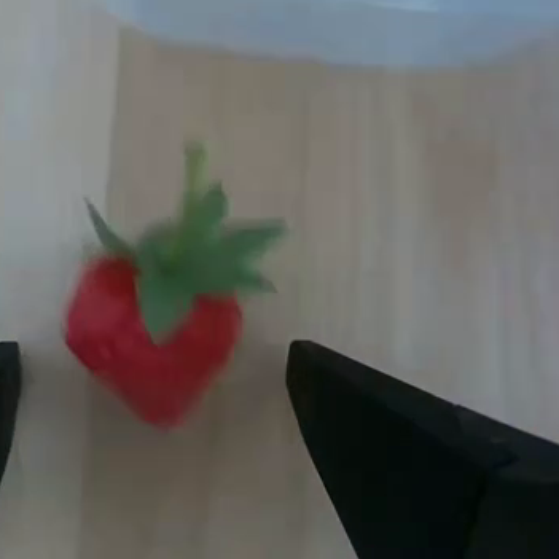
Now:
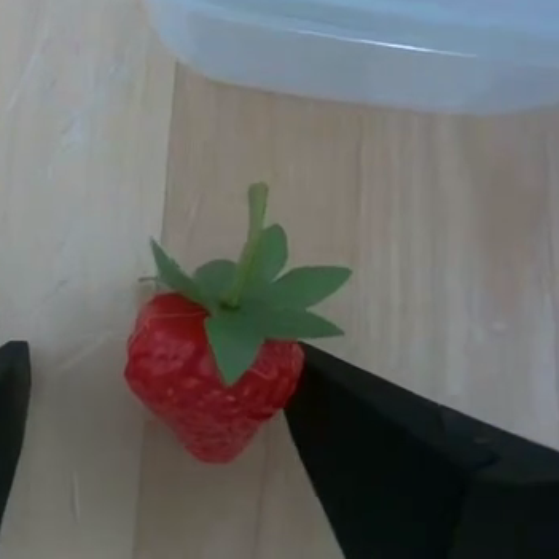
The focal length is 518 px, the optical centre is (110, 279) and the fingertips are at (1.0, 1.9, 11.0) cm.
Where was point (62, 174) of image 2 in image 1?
[5, 140]
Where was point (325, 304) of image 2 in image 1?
[266, 267]
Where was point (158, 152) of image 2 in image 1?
[101, 115]
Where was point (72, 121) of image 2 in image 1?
[16, 86]
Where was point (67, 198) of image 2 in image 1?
[9, 164]
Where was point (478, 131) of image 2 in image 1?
[428, 87]
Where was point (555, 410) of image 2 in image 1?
[501, 378]
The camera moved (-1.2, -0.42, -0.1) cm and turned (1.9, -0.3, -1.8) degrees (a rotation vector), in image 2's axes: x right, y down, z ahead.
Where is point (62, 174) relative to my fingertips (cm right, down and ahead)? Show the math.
In image 1: (5, 140)
Lens distortion: small
With the camera's turn undone = (5, 140) rotated by (-1.9, 0.3, 1.8) degrees = (13, 155)
Disparity in x = 13 - 62 = -49 px
Pixels from centre = 13 - 110 = -97 px
Depth = (focal length * move right - pixels from centre * move ahead) / disparity = (518 * (-1.2) - (-97) * (-0.1)) / (-49) = (-621.6 - 9.7) / (-49) = -631.3 / (-49) = 12.9 cm
Right of the camera = (x - centre x) * depth / focal length = (62 - 110) * 12.9 / 518 = -1.2 cm
Down from the camera = (y - centre y) * depth / focal length = (174 - 279) * 12.9 / 518 = -2.6 cm
From the fingertips = (right, down, depth) - fingertips = (-1.2, -2.6, 12.9) - (1.0, 1.9, 11.0) = (-2.2, -4.5, 1.9) cm
If I closed now, would that point be between the fingertips? no
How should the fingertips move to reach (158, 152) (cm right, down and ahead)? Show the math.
In image 1: (101, 115)
Lens distortion: small
With the camera's turn undone = (101, 115) rotated by (-1.9, 0.3, 1.8) degrees = (109, 134)
Disparity in x = 109 - 158 = -49 px
Pixels from centre = 109 - 110 = -1 px
Depth = (focal length * move right - pixels from centre * move ahead) / disparity = (518 * (-1.2) - (-1) * (-0.1)) / (-49) = (-621.6 - 0.1) / (-49) = -621.7 / (-49) = 12.7 cm
Right of the camera = (x - centre x) * depth / focal length = (158 - 110) * 12.7 / 518 = 1.2 cm
Down from the camera = (y - centre y) * depth / focal length = (152 - 279) * 12.7 / 518 = -3.1 cm
From the fingertips = (right, down, depth) - fingertips = (1.2, -3.1, 12.7) - (1.0, 1.9, 11.0) = (0.2, -5.0, 1.7) cm
If I closed now, would that point be between the fingertips? no
